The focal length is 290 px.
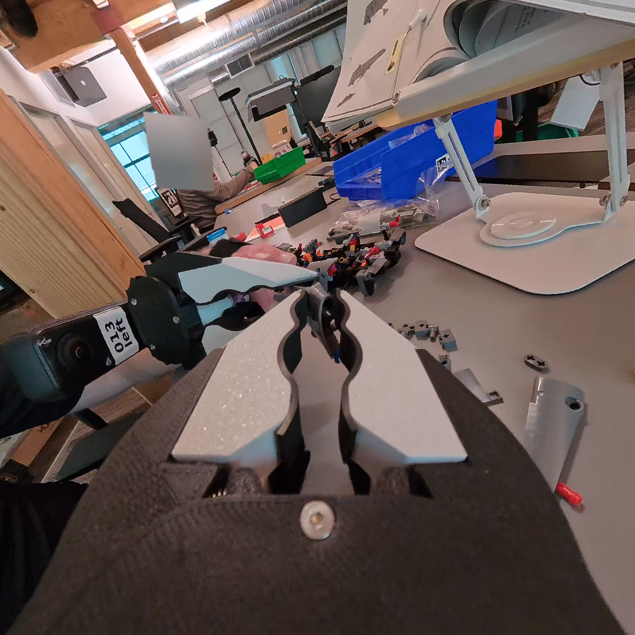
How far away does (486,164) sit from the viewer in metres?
0.568

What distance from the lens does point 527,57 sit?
0.206 m

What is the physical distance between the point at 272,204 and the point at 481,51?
3.652ft

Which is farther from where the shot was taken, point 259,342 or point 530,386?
point 530,386

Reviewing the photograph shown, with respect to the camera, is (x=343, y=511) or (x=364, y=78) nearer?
(x=343, y=511)

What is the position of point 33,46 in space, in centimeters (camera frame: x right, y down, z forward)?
(-347.5, -331.0, 360.1)

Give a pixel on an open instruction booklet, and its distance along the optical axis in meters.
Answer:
(499, 30), 0.226 meters

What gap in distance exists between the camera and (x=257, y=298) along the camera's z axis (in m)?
0.247

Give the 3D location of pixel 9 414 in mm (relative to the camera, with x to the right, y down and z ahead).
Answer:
(-358, 113, 339)

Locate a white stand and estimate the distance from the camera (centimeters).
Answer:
[536, 251], 29.7 centimeters

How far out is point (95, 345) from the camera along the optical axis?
197 millimetres

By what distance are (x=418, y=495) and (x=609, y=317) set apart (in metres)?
0.246

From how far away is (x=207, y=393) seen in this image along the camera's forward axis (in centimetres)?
7.8

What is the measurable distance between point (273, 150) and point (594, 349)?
8.559 feet

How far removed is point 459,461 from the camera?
0.062m

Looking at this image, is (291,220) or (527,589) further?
(291,220)

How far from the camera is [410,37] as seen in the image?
32.7 centimetres

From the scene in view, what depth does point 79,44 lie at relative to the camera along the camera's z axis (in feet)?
12.161

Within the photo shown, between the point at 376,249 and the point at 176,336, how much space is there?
23.2cm
